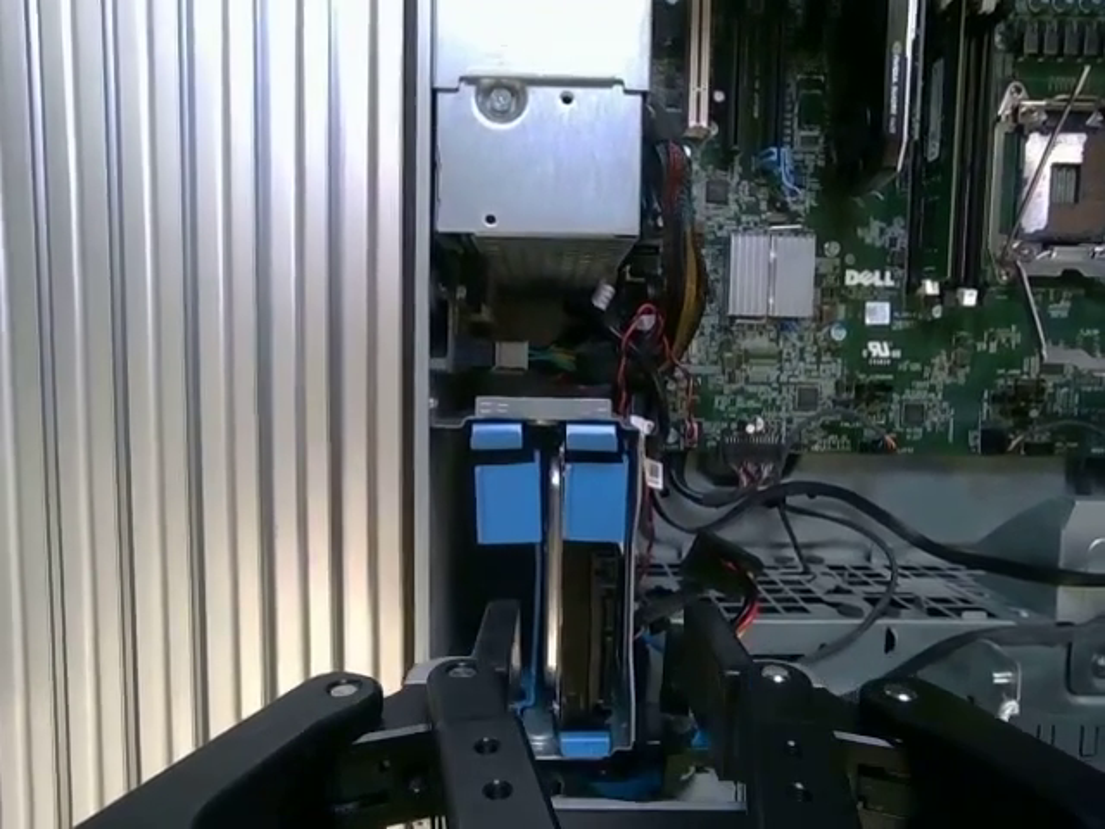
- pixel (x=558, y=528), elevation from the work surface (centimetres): 15.3
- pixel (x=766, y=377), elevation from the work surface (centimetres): 2.4
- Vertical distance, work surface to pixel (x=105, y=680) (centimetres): 0.0
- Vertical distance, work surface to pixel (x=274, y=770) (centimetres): 29.7
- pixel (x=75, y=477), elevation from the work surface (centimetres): 0.0
